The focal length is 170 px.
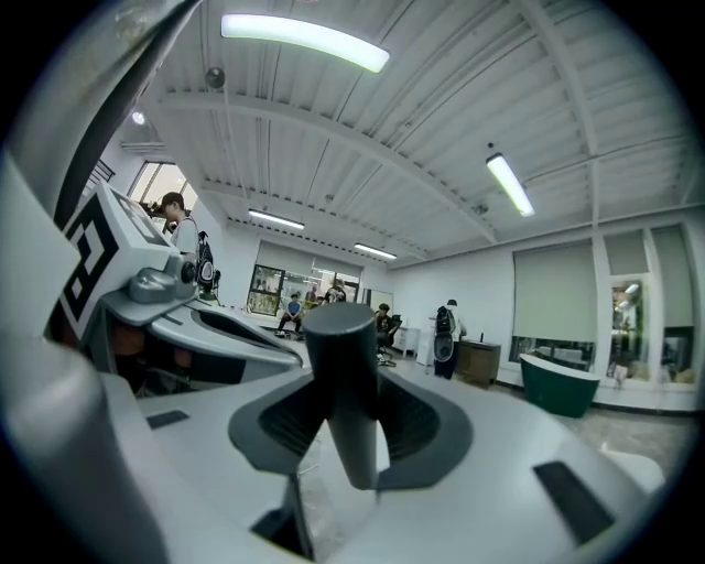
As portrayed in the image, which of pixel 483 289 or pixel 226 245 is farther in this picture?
pixel 226 245

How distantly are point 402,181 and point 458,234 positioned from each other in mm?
1879

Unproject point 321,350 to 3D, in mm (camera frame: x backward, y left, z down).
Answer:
(-72, 15, 30)

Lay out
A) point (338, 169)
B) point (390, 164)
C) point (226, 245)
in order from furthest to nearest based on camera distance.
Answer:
point (226, 245) → point (338, 169) → point (390, 164)

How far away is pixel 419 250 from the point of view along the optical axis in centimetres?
418.8

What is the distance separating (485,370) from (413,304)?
2.714 meters

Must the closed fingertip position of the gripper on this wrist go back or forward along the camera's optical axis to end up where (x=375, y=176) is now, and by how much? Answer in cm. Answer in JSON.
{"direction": "forward", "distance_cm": 198.8}

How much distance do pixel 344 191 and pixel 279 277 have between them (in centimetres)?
320.1

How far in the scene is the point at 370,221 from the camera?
3368mm

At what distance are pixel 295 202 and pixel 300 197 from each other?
0.666 ft

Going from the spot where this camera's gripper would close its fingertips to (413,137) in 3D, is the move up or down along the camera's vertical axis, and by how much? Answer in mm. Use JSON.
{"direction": "up", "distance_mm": 1618}

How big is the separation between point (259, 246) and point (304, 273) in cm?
154.9

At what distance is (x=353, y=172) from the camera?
81.45 inches

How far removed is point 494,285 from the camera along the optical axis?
2.811 m

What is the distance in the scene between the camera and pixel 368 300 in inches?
198.28

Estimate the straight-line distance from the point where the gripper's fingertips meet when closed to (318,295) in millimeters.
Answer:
4929

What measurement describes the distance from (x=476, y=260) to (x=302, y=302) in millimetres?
4704

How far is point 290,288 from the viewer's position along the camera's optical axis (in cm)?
471.6

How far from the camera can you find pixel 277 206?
286.9cm

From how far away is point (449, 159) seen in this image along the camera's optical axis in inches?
59.81

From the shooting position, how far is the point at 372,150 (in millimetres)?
1475

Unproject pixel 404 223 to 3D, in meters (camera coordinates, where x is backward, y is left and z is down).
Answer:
(-3.172, -1.028, -1.236)

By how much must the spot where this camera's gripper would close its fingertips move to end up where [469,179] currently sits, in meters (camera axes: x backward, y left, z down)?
(-1.601, -1.524, -1.432)

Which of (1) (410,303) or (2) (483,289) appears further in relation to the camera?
(1) (410,303)

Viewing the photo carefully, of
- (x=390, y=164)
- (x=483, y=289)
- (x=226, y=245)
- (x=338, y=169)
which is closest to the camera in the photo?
(x=390, y=164)

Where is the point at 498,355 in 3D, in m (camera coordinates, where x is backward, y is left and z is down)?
(-2.208, -2.491, 1.226)

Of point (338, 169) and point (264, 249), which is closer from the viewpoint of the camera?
point (338, 169)
